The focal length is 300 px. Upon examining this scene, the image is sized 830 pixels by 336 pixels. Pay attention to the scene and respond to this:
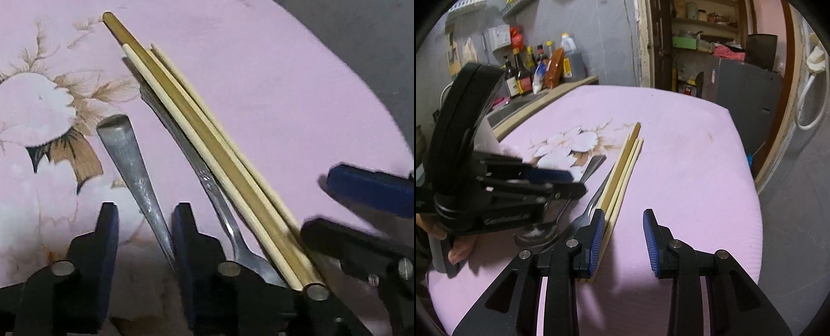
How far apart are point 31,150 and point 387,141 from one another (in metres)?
0.236

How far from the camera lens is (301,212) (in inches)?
5.74

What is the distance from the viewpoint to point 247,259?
130 mm

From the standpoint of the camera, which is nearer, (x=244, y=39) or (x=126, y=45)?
(x=126, y=45)

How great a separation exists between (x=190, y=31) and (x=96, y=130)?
0.106 meters

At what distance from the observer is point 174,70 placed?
0.169 m

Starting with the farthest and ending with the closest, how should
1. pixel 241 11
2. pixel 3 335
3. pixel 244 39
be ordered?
pixel 241 11
pixel 244 39
pixel 3 335

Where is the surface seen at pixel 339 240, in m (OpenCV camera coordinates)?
(0.056, 0.031, 0.113)

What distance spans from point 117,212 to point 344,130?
156 millimetres

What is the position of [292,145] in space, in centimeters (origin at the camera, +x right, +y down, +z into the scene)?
(5.0, -1.2, 16.6)

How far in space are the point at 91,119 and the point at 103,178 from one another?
0.034m

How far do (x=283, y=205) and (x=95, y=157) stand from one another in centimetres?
9.3

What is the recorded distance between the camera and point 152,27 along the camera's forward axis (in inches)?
7.39

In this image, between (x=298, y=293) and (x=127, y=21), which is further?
(x=127, y=21)

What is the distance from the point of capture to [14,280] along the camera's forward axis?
90mm

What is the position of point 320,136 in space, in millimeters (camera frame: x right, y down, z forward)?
(72, -18, 177)

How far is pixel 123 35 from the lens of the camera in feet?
0.570

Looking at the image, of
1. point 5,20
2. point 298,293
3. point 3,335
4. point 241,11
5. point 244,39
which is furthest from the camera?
point 241,11

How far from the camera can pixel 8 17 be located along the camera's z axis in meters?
0.156

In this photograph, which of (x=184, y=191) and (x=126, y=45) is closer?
(x=184, y=191)

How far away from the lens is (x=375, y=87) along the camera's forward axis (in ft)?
2.313

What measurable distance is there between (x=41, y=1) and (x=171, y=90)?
0.131 meters

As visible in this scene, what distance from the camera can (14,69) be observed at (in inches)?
5.40
